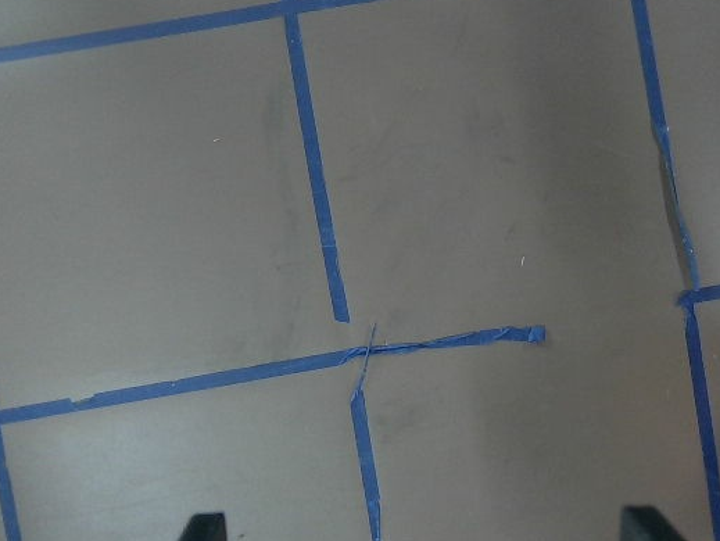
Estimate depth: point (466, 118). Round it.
44 cm

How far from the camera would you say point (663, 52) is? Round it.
44 cm

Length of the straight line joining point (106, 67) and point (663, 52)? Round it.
38 cm

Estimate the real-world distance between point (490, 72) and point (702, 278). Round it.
21 cm

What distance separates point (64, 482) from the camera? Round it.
44 cm

